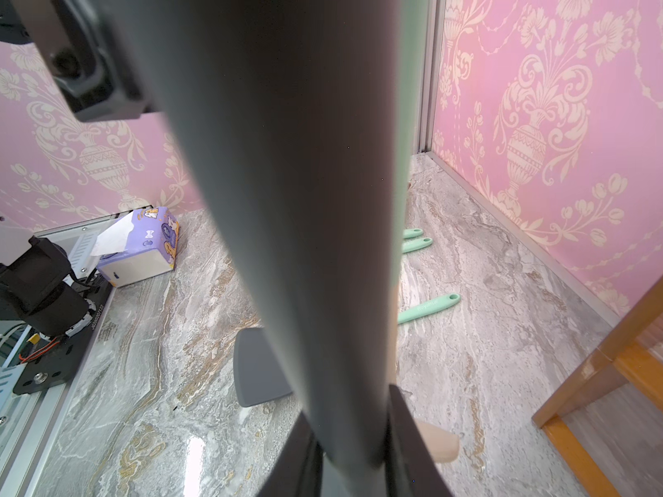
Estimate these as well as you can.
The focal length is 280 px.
The estimated distance from the hanging spatula at pixel (429, 309) to pixel (494, 410) is five inches.
The camera depth at pixel (290, 425) is thirteen inches.
The depth of pixel (494, 410) is twelve inches.
